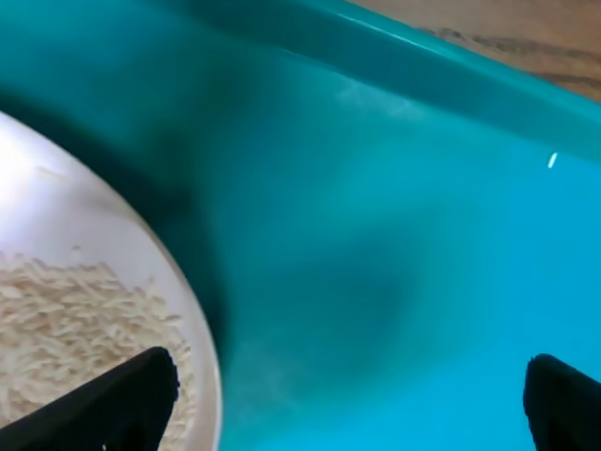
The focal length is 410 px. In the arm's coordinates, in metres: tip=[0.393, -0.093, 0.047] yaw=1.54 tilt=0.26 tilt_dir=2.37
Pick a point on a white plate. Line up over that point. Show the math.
White plate: at (38, 208)
Where the gripper would land: (323, 284)
Gap right in the picture ≈ -0.084 m
Gap up in the picture ≈ 0.030 m
Picture right, in the arm's axes = (cos(yaw), sin(yaw)) = (cos(1.54), sin(1.54)) = (0.031, 1.000)
Picture up, in the arm's axes = (-sin(yaw), cos(yaw)) = (-1.000, 0.031)
Move = gap right · picture right + gap up · picture up = -0.084 · (0.031, 1.000) + 0.030 · (-1.000, 0.031) = (-0.033, -0.083) m
Goal = tip + move = (0.393, -0.093) + (-0.033, -0.083) = (0.360, -0.176) m
Distance to move = √((-0.033)² + (-0.083)²) = 0.089 m
Already lined up (within 0.02 m)? 0.089 ≥ 0.02, so no
